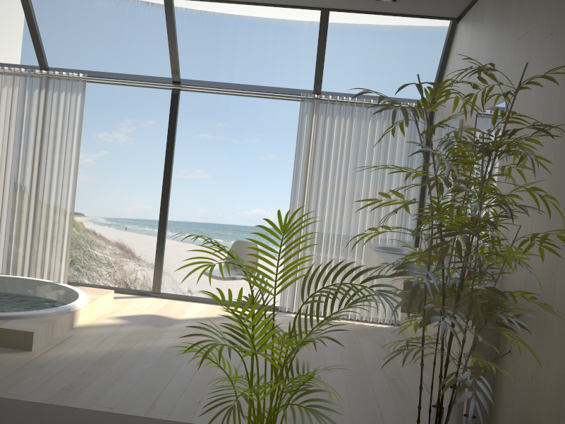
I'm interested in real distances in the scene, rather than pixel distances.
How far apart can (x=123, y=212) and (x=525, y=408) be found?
13912 millimetres

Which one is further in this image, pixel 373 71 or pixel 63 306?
pixel 373 71

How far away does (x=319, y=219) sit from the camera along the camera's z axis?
5943 mm

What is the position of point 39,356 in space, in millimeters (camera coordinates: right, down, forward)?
(-1516, 903, 3862)

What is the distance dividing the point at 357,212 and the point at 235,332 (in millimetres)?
3586

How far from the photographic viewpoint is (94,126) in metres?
15.4

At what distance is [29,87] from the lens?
600 cm

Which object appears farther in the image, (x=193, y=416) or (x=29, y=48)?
(x=29, y=48)

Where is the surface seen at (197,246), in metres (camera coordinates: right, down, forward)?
(-2.22, 0.91, 16.32)

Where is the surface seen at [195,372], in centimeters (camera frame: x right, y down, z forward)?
(-54, 100, 392)

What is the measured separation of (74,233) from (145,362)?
12.2 metres

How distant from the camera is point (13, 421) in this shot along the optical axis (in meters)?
3.13

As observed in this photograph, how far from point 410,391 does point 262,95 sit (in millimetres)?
3067

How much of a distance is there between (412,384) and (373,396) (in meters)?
0.44

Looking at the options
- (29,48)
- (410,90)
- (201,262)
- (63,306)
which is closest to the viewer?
(201,262)

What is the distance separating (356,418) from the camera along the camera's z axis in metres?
3.43

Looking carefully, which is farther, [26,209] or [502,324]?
[26,209]

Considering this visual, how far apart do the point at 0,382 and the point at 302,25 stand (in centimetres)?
1418

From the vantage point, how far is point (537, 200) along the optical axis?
2047 mm

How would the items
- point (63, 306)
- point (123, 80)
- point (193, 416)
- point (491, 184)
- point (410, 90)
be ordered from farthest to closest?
point (410, 90) → point (123, 80) → point (63, 306) → point (193, 416) → point (491, 184)

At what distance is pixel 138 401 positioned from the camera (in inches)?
130

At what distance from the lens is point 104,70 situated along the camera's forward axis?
15.4 m

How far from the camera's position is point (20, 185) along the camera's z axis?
605 cm
